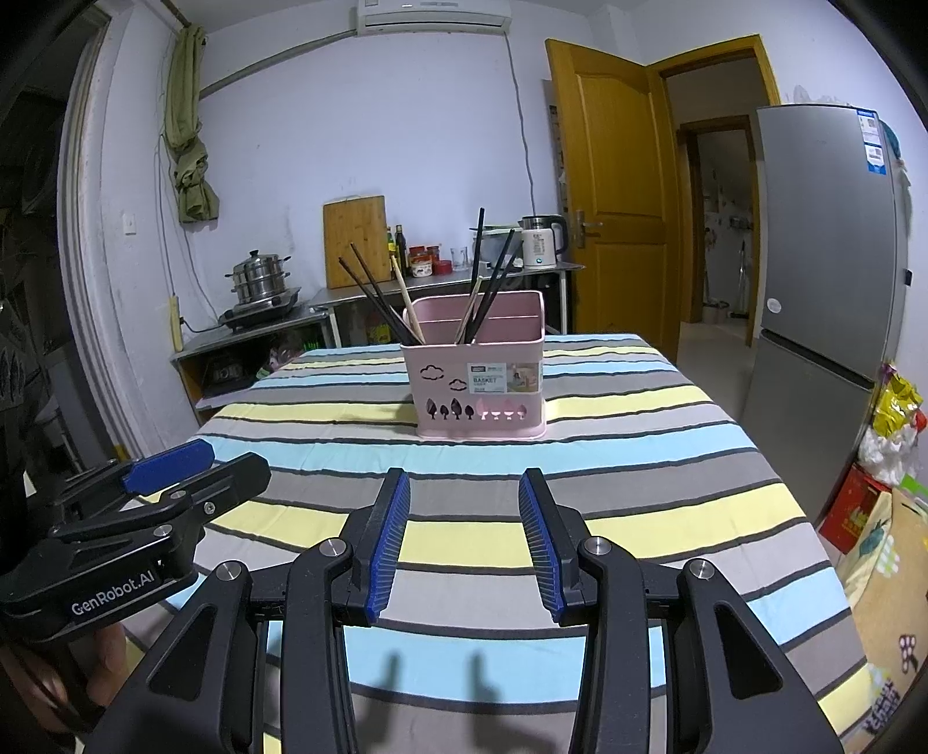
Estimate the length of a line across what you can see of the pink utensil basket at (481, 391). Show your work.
Physical span ≈ 13.8 cm
Edge pixels: (406, 366), (541, 365)
Span in the image = √((541 - 406)² + (366 - 365)²) = 135 px
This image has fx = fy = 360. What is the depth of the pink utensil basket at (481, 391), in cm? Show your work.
Depth = focal length · physical span / span in the image = 360 · 13.8 / 135 = 36.8 cm
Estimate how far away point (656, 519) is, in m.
0.240
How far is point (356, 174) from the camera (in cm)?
149.3
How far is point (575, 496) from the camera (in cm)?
28.3
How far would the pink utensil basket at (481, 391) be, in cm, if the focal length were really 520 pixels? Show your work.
Depth = focal length · physical span / span in the image = 520 · 13.8 / 135 = 53.2 cm
